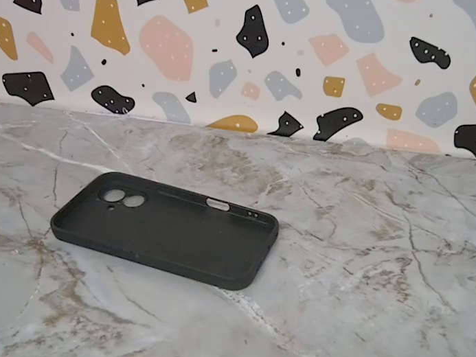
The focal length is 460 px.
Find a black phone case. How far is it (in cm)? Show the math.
Position in the image: (189, 235)
Edge pixels: (69, 200), (265, 256)
Size in the image = sqrt((265 - 69)^2 + (256 - 200)^2) = 204 px
Real size ≈ 15.4 cm
Distance from the camera = focal length * real size / size in the image = 460 * 15.4 / 204 = 34.7 cm
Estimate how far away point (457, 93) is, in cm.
45.5
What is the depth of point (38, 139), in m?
0.43
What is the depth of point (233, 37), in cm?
46.1
